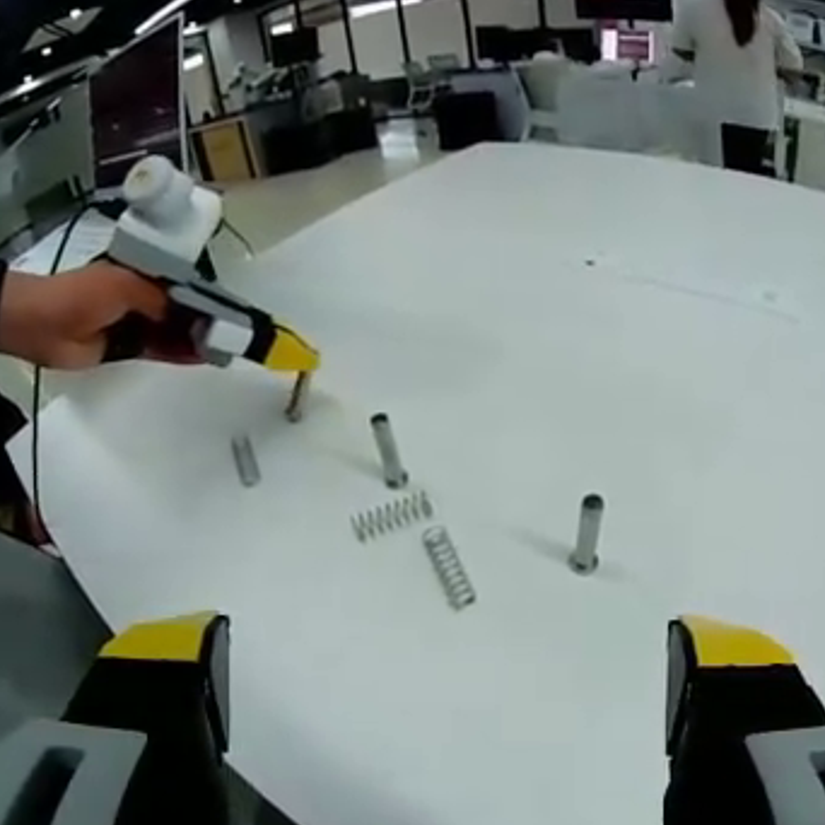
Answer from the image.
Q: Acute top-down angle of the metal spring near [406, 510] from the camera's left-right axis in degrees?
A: 19
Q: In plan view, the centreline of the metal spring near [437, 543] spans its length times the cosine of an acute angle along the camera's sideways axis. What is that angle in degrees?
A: 72
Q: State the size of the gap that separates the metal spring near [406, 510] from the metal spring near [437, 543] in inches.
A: 0.8
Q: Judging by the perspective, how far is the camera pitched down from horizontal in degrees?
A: 41
